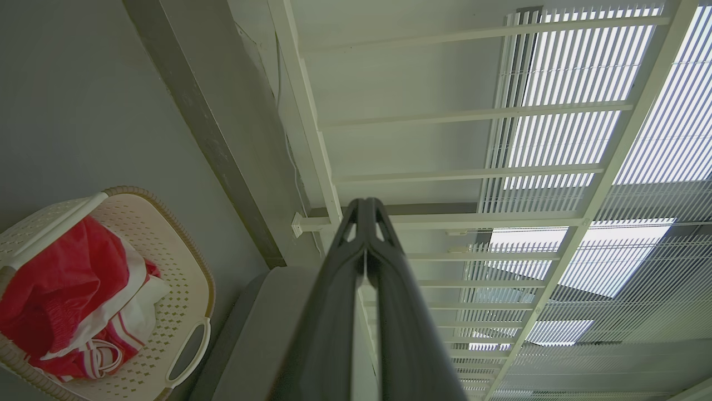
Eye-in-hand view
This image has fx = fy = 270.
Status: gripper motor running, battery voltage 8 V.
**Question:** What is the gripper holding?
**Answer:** Nothing visible.

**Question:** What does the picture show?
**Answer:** A tilted view of a room with a gripper in front, a pale basket of red and white clothes on the floor, a white rail frame, and windows with blinds.

**Question:** how far past pixel (63, 108) is the laundry basket at (183, 278), depth-wise
I need it in cm.
**Answer:** 10.8 cm

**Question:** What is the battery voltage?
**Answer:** The battery voltage is 8 V.

**Question:** Camera-to-pixel (538, 353) range in cm?
**Answer:** 180.8 cm

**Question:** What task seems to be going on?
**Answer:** Possibly handling laundry.

